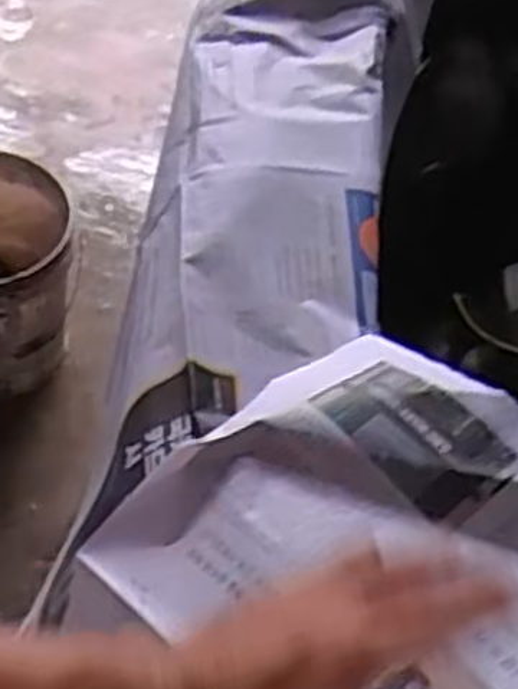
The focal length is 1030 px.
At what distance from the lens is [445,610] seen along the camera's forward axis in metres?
0.489

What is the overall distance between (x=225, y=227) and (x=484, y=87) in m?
0.511

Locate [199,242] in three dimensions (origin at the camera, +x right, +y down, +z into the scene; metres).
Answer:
(-0.046, -0.076, 0.786)

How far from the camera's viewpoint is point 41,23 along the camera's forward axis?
2333mm

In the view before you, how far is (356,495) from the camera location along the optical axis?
631 mm

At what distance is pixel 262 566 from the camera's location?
602 millimetres

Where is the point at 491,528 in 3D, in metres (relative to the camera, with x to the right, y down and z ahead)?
(0.140, 0.111, 0.625)

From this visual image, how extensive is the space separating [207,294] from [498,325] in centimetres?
41.1

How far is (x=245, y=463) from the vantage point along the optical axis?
0.637 m

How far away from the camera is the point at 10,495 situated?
159.4cm

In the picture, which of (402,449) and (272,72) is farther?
(272,72)

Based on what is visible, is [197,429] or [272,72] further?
[272,72]

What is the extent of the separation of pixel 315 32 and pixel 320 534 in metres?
0.558

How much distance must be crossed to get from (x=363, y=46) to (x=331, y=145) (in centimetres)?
15.3

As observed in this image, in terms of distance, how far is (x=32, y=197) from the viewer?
1.677m

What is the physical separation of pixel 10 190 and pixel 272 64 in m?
0.812

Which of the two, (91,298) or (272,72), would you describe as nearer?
(272,72)

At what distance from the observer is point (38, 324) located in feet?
5.174

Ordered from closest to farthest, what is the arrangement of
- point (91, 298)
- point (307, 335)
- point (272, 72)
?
point (307, 335)
point (272, 72)
point (91, 298)

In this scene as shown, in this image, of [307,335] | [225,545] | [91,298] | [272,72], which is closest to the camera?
[225,545]

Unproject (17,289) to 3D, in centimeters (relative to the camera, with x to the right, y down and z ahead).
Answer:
(-35.4, -8.0, 150.2)

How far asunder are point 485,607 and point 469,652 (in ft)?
0.276

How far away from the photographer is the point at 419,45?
1075 millimetres
